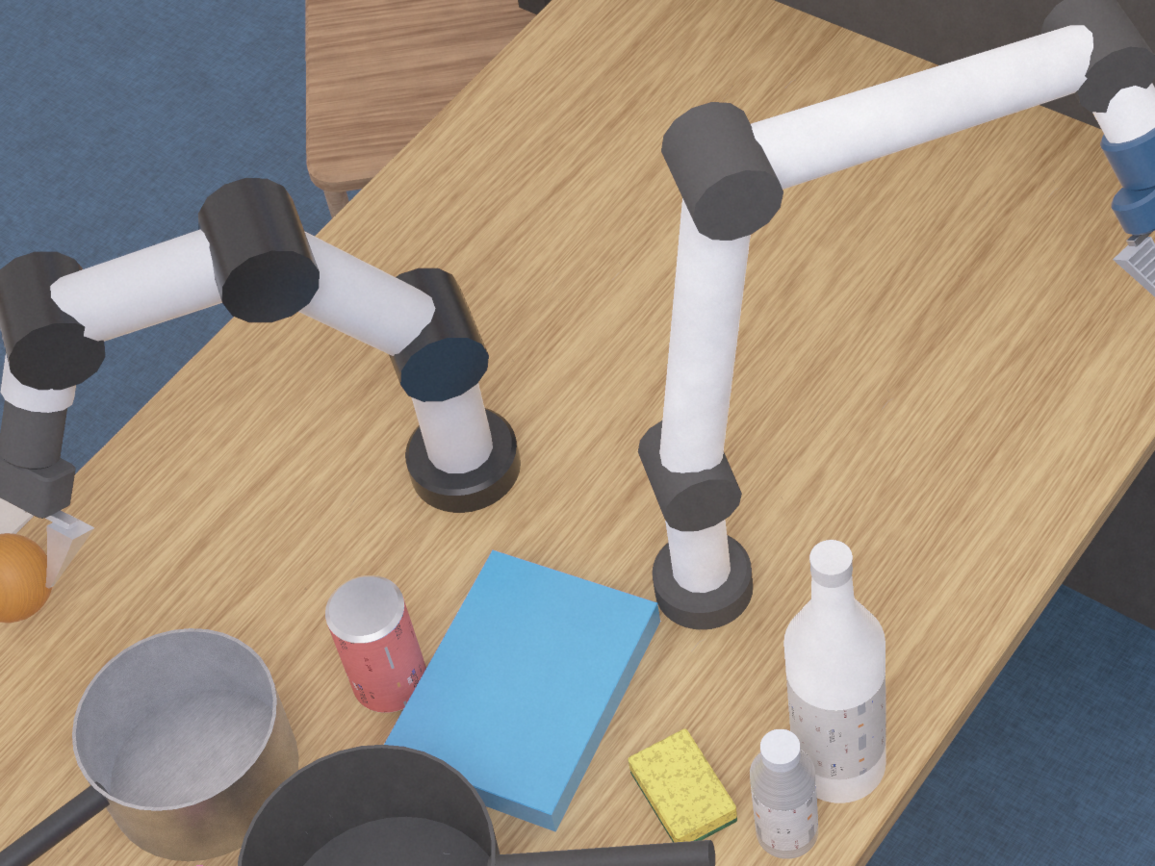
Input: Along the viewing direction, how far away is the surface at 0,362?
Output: Its depth is about 10.7 ft.
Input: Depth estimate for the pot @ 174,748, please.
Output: The camera is 6.1 ft from the pot @ 174,748.
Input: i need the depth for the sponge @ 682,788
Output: It's about 5.8 ft away.
